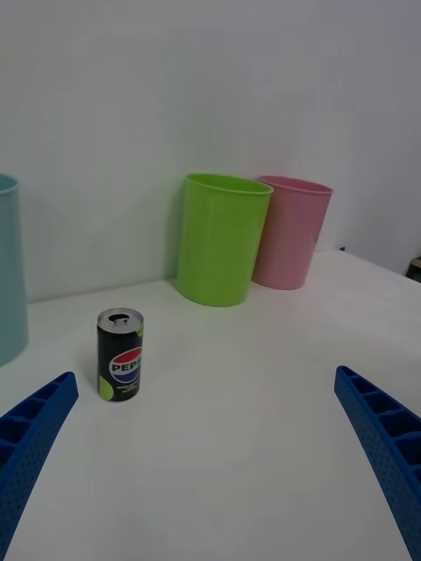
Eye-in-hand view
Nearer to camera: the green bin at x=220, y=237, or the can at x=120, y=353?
The can.
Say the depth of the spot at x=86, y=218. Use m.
0.588 m.
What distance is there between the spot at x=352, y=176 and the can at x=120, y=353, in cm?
86.0 cm.
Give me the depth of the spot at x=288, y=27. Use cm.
64.6 cm.
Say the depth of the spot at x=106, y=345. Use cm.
37.7 cm.
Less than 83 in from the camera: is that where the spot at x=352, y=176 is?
Yes.
